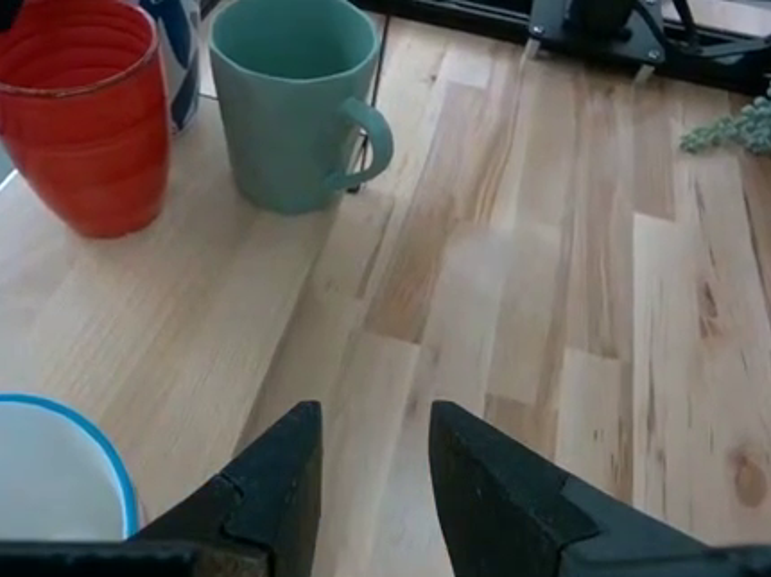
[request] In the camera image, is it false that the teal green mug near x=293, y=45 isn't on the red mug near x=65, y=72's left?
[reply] no
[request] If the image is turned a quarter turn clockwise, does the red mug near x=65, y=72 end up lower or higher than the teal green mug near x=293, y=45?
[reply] higher
